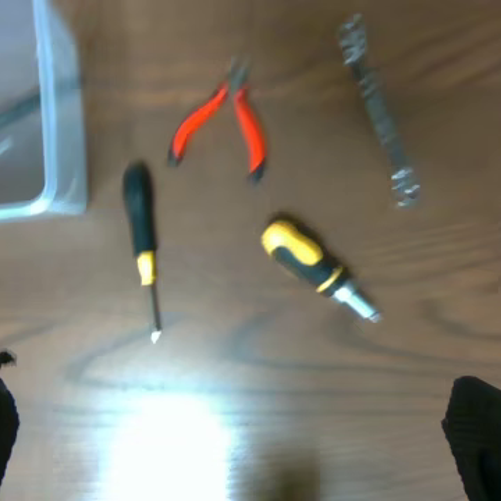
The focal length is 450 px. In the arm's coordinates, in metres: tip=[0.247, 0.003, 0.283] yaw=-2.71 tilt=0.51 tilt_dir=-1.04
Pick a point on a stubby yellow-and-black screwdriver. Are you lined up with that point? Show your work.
Stubby yellow-and-black screwdriver: at (294, 249)
Going straight down, the gripper lands at: (248, 316)
Error right in the image ~ 0.037 m
Error up in the image ~ 0.056 m
Image right, in the arm's axes = (cos(yaw), sin(yaw)) = (cos(-2.71), sin(-2.71)) = (-0.908, -0.418)
Image up, in the arm's axes = (-sin(yaw), cos(yaw)) = (0.418, -0.908)
Move = error right * image right + error up * image up = 0.037 * (-0.908, -0.418) + 0.056 * (0.418, -0.908) = (-0.010, -0.066) m
Goal = tip + move = (0.247, 0.003) + (-0.010, -0.066) = (0.237, -0.063) m
Length of the move = sqrt((-0.010)**2 + (-0.066)**2) = 0.067 m
Lined up (within 0.02 m)? 0.067 >= 0.02, so no
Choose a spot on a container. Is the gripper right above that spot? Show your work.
Container: at (13, 178)
Going straight down, the gripper lands at: (248, 316)
Error right in the image ~ -0.213 m
Error up in the image ~ 0.121 m
Image right, in the arm's axes = (cos(yaw), sin(yaw)) = (cos(-2.71), sin(-2.71)) = (-0.908, -0.418)
Image up, in the arm's axes = (-sin(yaw), cos(yaw)) = (0.418, -0.908)
Move = error right * image right + error up * image up = -0.213 * (-0.908, -0.418) + 0.121 * (0.418, -0.908) = (0.244, -0.021) m
Goal = tip + move = (0.247, 0.003) + (0.244, -0.021) = (0.491, -0.018) m
Length of the move = sqrt(0.244**2 + (-0.021)**2) = 0.245 m
Lined up (within 0.02 m)? 0.245 >= 0.02, so no
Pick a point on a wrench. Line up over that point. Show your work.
Wrench: at (352, 34)
Going straight down, the gripper lands at: (248, 316)
Error right in the image ~ 0.091 m
Error up in the image ~ 0.247 m
Image right, in the arm's axes = (cos(yaw), sin(yaw)) = (cos(-2.71), sin(-2.71)) = (-0.908, -0.418)
Image up, in the arm's axes = (-sin(yaw), cos(yaw)) = (0.418, -0.908)
Move = error right * image right + error up * image up = 0.091 * (-0.908, -0.418) + 0.247 * (0.418, -0.908) = (0.021, -0.262) m
Goal = tip + move = (0.247, 0.003) + (0.021, -0.262) = (0.268, -0.259) m
Length of the move = sqrt(0.021**2 + (-0.262)**2) = 0.263 m
Lined up already (within 0.02 m)? 0.263 >= 0.02, so no
